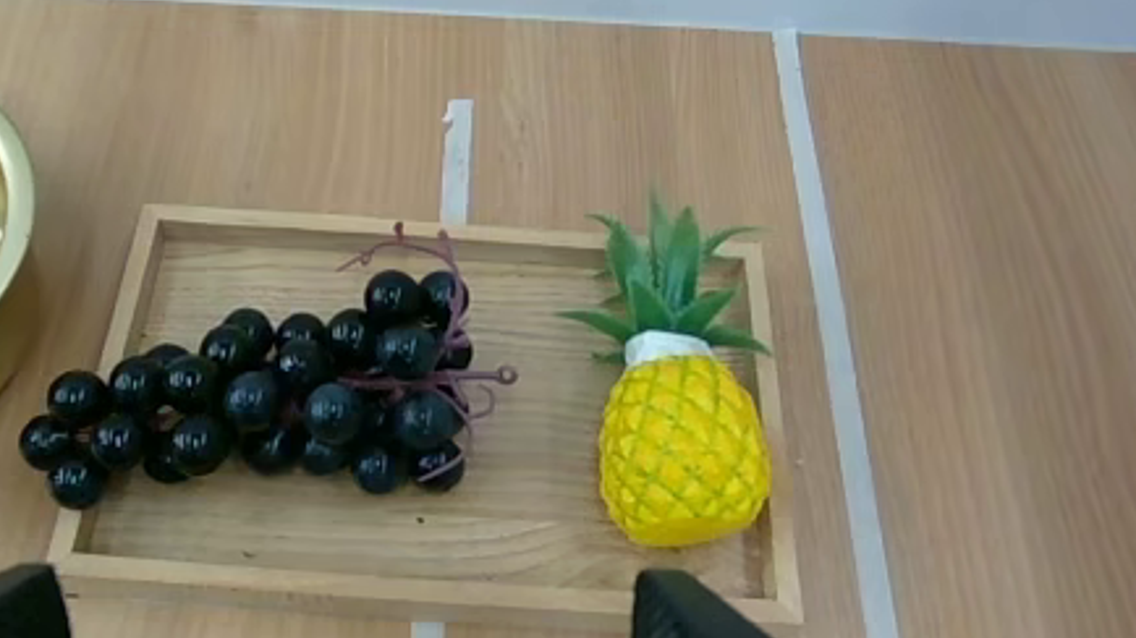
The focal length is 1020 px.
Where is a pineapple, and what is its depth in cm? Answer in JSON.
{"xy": [681, 445], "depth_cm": 33.3}
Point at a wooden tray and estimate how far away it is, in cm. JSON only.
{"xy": [524, 550], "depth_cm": 37.3}
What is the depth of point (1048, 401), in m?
0.418
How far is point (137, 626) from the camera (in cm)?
36.4
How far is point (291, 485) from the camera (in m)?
0.383
